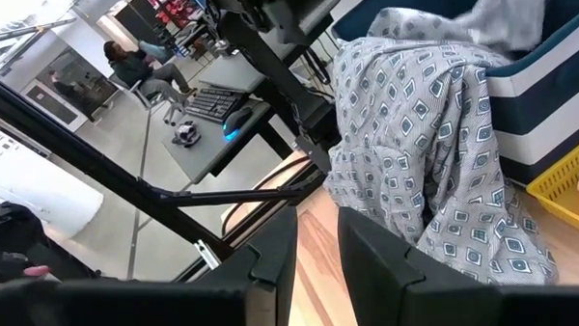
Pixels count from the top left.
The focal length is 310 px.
depth to the point at (523, 93): 31.0cm
more distant: the point at (417, 149) or the point at (542, 209): the point at (542, 209)
camera-nearest of the point at (135, 113) and the point at (278, 316): the point at (278, 316)
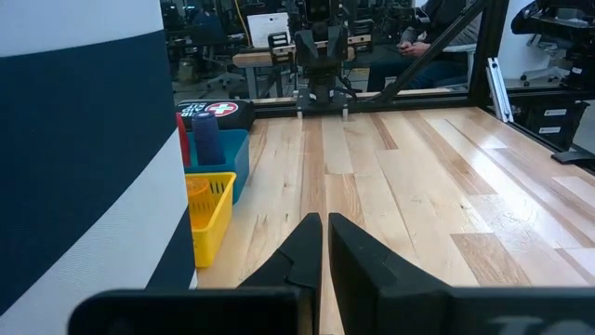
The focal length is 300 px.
depth to the point at (434, 269): 28.8cm
more distant: the point at (191, 86) or the point at (70, 205): the point at (191, 86)
camera-nearest of the point at (56, 180) and the point at (200, 151): the point at (56, 180)
